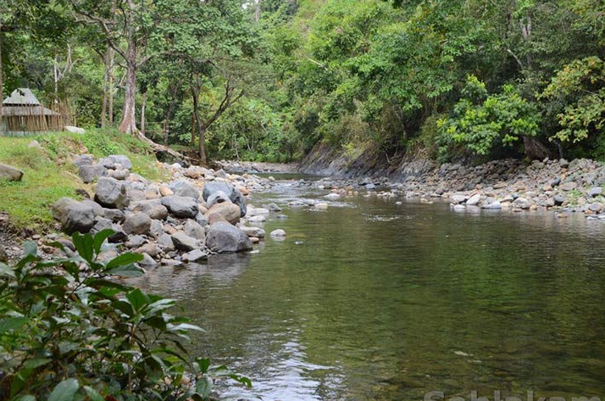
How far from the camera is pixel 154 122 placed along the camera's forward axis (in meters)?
41.9

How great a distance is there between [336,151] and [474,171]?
15649 millimetres

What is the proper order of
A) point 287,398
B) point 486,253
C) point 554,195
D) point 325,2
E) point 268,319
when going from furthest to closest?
1. point 325,2
2. point 554,195
3. point 486,253
4. point 268,319
5. point 287,398

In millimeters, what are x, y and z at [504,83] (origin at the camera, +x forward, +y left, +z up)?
(21319, -7524, 4354)

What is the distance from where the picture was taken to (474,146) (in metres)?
20.1

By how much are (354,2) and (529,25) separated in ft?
43.0

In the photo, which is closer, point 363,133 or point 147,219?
point 147,219

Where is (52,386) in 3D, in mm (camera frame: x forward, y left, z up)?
(2229, 934, -695)

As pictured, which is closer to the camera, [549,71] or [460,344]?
[460,344]

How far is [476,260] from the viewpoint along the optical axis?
9.24 m

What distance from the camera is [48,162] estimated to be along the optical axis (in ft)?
41.8

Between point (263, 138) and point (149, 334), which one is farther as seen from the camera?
point (263, 138)

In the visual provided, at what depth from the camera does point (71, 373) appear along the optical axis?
231cm

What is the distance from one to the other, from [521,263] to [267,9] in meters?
62.6

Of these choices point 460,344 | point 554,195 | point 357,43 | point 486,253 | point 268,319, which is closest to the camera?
point 460,344

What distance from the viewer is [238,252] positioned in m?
10.3

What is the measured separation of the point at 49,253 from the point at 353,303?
4339 mm

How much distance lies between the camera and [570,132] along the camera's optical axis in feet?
59.7

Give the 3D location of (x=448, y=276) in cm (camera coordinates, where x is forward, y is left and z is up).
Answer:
(813, -205, -107)

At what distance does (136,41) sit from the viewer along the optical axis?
954 inches

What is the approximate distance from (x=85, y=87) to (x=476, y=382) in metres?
32.6

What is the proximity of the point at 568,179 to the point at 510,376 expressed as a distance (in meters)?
14.6

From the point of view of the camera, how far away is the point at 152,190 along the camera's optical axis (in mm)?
13394
